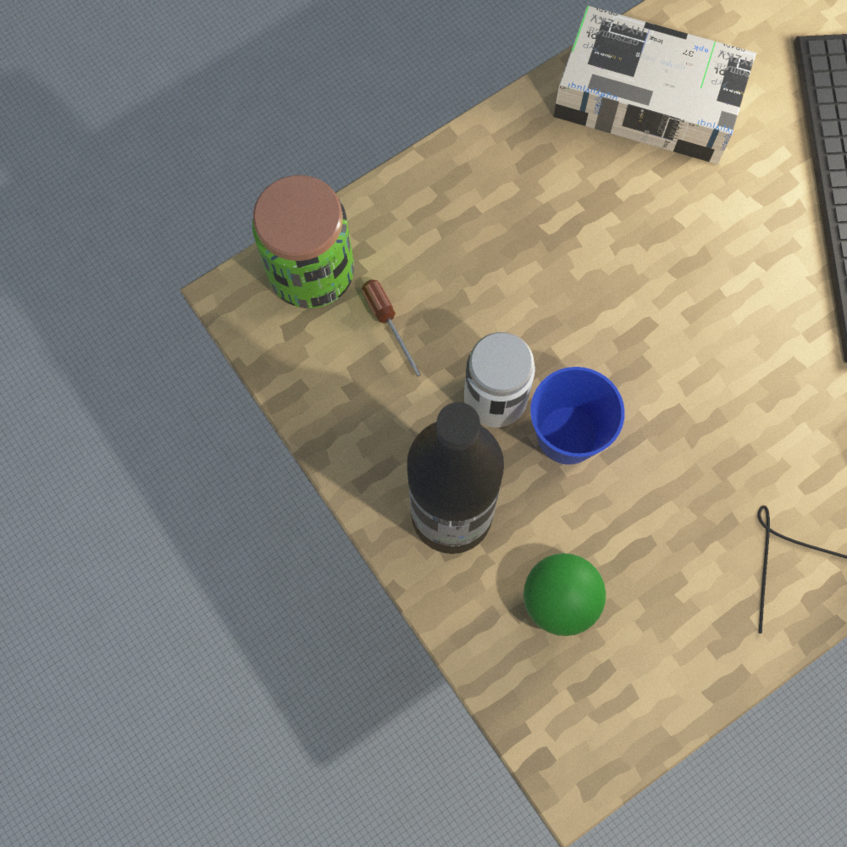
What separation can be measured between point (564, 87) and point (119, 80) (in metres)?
1.076

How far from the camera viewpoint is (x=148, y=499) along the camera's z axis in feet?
5.769

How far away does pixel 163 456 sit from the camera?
177.7 cm

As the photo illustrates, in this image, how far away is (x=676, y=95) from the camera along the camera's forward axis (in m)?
1.140

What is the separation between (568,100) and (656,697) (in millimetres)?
586

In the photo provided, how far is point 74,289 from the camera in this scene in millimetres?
1856

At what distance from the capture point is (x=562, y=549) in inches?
42.33

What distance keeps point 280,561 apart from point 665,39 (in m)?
0.938

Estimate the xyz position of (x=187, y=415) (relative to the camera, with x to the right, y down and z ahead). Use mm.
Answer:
(-364, -12, 1795)

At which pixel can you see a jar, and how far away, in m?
(499, 379), 1.009 m

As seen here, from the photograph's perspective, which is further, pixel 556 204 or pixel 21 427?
pixel 21 427

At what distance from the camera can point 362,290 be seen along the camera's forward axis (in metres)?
1.135

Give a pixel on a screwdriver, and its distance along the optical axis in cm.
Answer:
(384, 313), 112.2 cm

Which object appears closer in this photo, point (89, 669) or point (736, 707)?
point (736, 707)

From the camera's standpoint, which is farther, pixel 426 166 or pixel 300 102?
pixel 300 102

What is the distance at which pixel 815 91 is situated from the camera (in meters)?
1.192

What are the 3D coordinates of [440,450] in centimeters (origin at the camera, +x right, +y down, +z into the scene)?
(1.2, 1.9, 83.1)

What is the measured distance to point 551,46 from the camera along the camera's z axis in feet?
6.476

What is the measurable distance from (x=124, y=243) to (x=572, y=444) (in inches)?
41.13
